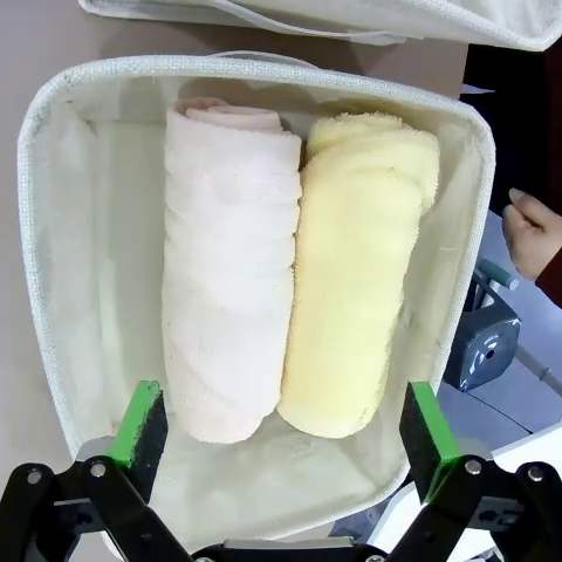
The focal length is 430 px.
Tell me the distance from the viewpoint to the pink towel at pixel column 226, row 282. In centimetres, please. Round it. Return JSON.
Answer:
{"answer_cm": 22}
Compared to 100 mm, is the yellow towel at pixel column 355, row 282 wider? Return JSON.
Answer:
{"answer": false}
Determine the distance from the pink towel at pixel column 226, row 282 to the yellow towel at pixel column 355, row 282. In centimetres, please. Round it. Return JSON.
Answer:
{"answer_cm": 7}
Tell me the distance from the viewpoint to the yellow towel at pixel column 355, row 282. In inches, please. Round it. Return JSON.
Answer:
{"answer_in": 9}
